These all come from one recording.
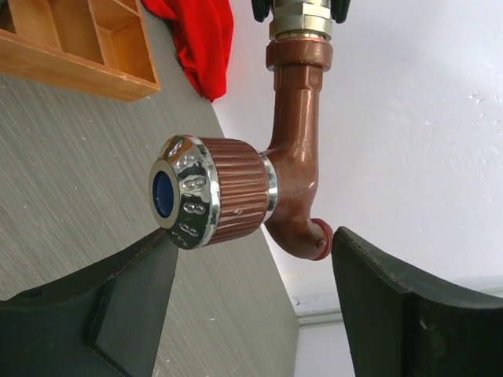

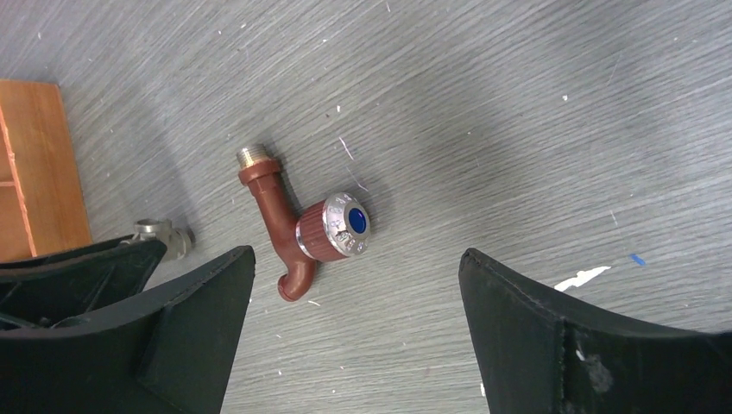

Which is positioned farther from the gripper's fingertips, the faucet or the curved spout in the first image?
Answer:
The curved spout.
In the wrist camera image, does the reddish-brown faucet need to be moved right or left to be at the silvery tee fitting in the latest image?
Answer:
Left.
